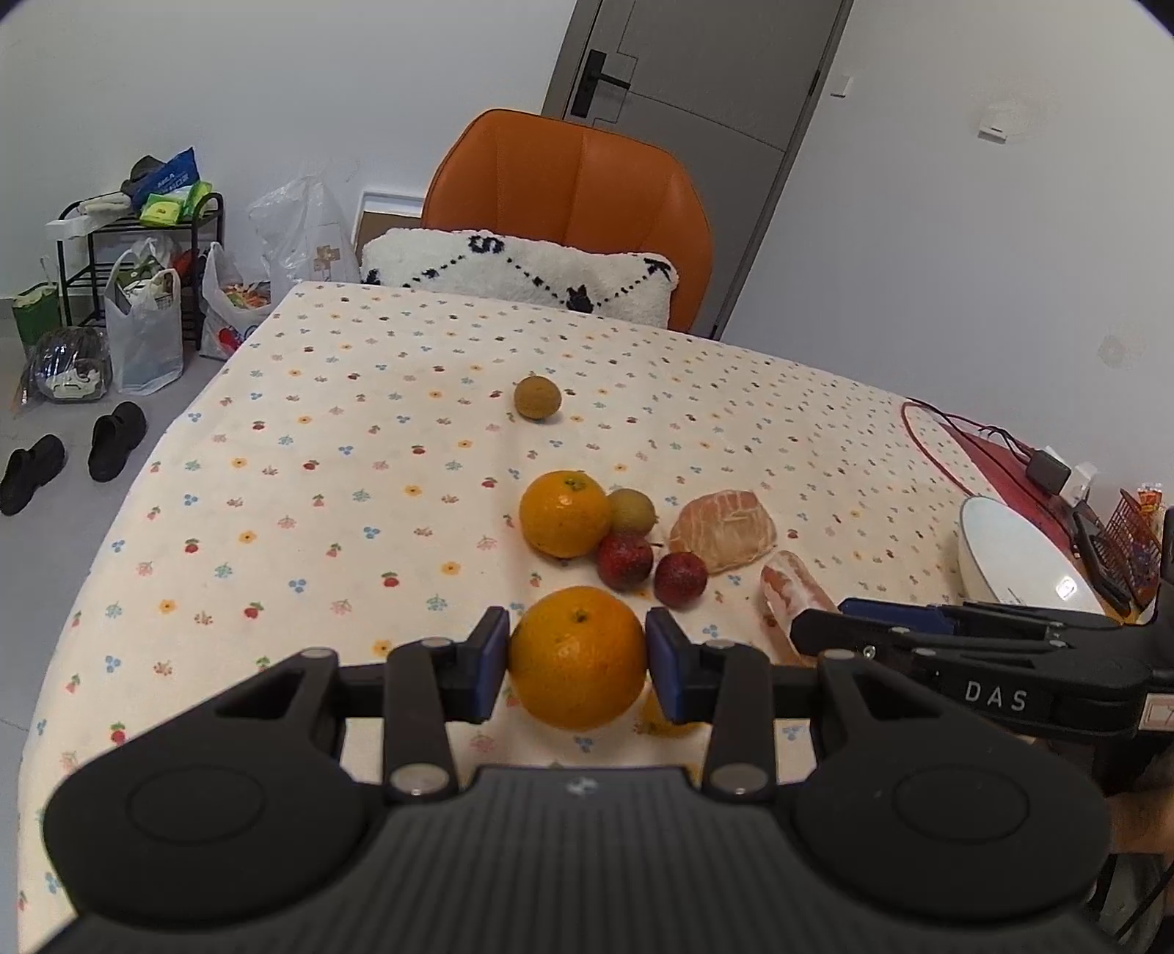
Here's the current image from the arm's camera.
The brown longan at <631, 511> appears at a camera distance of 0.249 metres.
A gripper closing on the lone longan at <536, 395> needs an opening of about 0.029 metres.
From the lens, the flowered tablecloth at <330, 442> is about 0.257 metres away.
In the real scene, the orange chair at <574, 175> and the lone longan at <536, 395> are separated by 0.666 metres, point to point.
Taking depth into account, the charger at <1046, 470> and the white cushion at <513, 275> are 0.802 metres apart.
